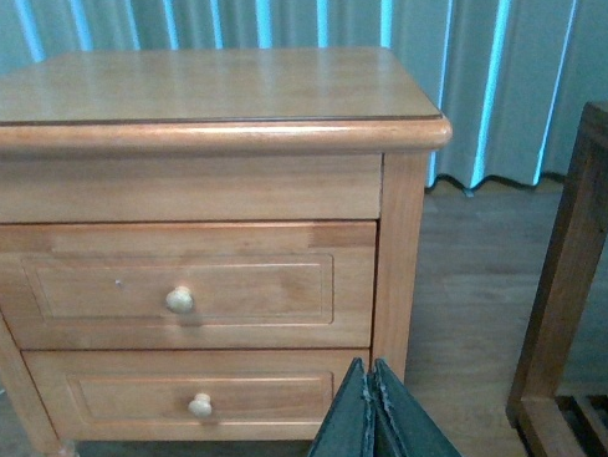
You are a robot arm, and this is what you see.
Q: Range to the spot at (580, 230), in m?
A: about 0.560 m
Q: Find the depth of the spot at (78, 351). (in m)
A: about 0.518 m
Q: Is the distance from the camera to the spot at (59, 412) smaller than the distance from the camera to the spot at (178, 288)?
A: no
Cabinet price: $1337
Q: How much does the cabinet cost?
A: The cabinet costs $1337.
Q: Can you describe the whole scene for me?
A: A light wooden cabinet with a smooth top and two round-knobbed drawers fills much of the view, with a dark gripper poking in at the bottom. Behind it hang blue-green curtains with bright strips of light between the folds. The floor is greyish, and part of a dark wooden piece of furniture stands at the right edge.
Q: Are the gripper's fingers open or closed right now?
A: The dark fingers at the bottom edge look closed, or very nearly so.
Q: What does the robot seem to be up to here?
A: It isn't clear, but the gripper is facing a wooden cabinet with drawers, so it may be about to open one.
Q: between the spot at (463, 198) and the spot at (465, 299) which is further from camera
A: the spot at (463, 198)
